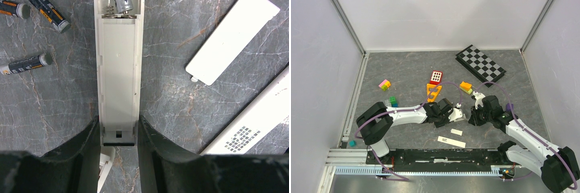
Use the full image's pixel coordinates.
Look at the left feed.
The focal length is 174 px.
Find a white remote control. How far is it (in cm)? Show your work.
Location: (119, 72)
Edges: (97, 73), (140, 73)
Span in pixels = 140 - 97 = 43 px
Physical span ≈ 2.8 cm
Distance = focal length × physical span / span in pixels = 174 × 2.8 / 43 = 11.3 cm
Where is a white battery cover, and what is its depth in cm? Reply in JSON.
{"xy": [231, 40], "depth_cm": 11.6}
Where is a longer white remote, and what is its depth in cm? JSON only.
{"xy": [253, 124], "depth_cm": 13.6}
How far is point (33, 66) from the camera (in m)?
0.14
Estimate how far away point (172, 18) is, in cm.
11.8
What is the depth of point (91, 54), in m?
0.13
